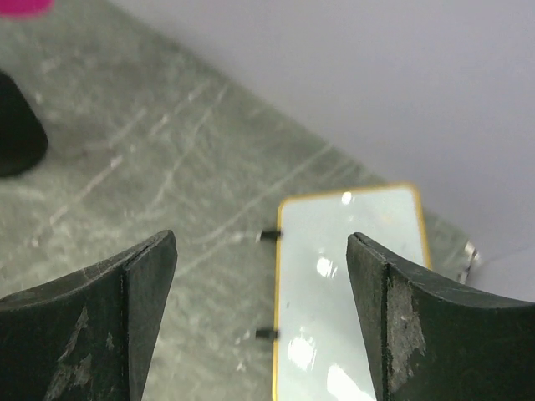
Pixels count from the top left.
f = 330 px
Is the fingertip distance to the white board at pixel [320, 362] shorter than 9 in?
=> no
